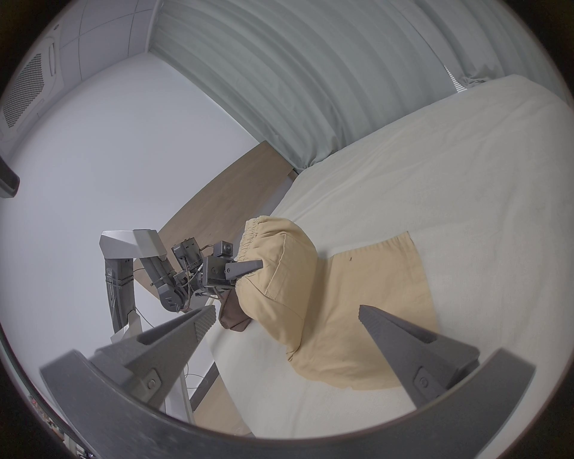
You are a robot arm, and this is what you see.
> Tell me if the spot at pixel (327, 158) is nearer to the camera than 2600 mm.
yep
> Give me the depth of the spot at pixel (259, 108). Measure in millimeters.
1114 mm
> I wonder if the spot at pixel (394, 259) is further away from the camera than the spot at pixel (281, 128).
nope
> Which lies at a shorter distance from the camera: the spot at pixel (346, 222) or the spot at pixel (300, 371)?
the spot at pixel (300, 371)
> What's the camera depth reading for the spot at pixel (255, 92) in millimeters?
1015 mm
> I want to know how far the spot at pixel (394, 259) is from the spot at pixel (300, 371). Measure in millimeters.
259 mm
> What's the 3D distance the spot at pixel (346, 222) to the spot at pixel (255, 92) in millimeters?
1331 mm
